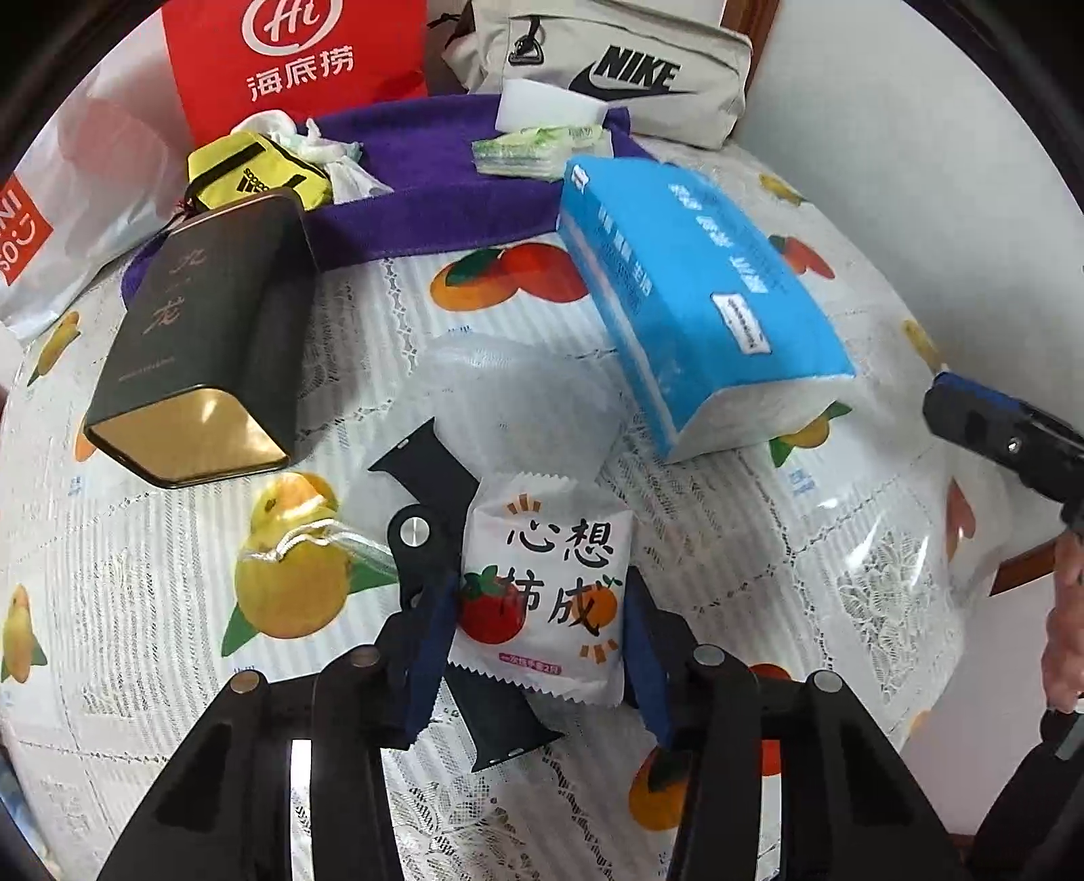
Measured side to side, is the white snack packet at pixel column 547, row 543 larger than 11 centimeters?
Answer:
No.
Where along the depth axis is the white snack packet at pixel column 547, row 543, counting from the camera in centimetres? Just the number.
Answer:
11.4
I'd like the distance from the camera to the purple cloth at pixel column 442, row 206. In centimetres, please. Just the number.
Answer:
18.0
need distance the white snack packet at pixel column 547, row 543 to the purple cloth at pixel column 442, row 206
In centimetres, please. Just the number.
Answer:
17.8
